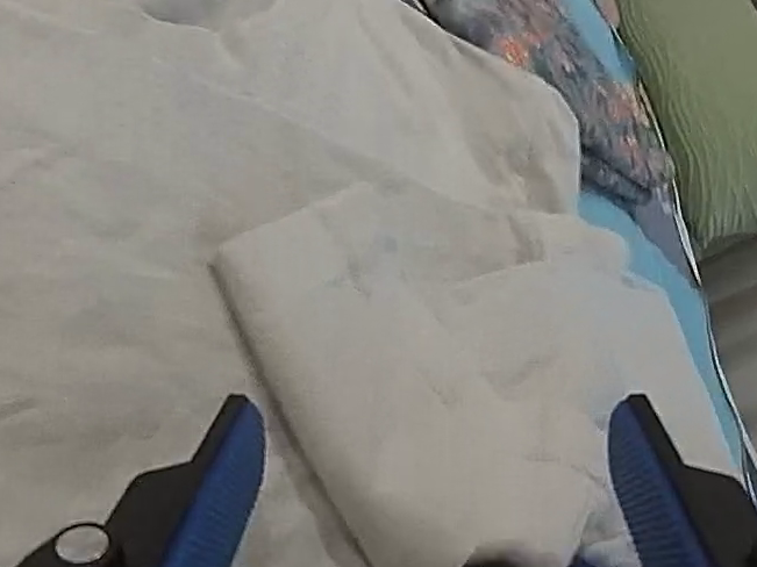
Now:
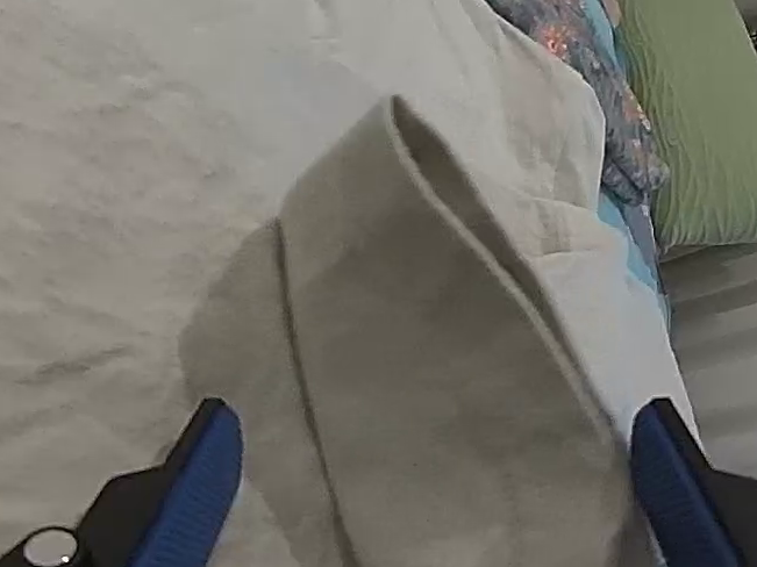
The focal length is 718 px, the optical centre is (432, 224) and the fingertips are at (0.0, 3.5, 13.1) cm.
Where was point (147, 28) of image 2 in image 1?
[40, 102]
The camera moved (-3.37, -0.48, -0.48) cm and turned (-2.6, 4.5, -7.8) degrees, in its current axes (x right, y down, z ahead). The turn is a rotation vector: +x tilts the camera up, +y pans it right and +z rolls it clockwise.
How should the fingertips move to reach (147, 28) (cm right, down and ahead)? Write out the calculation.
Same point in image 1: (40, 102)
Lens distortion: too large to triangulate
Depth by eye ≈ 13.8 cm
Right of the camera ≈ -6.0 cm
Down from the camera ≈ -4.1 cm
Offset = (right, down, depth) - fingertips = (-6.0, -4.1, 13.8) - (0.0, 3.5, 13.1) = (-6.0, -7.6, 0.7) cm
Would the fingertips close on that exact spot? no
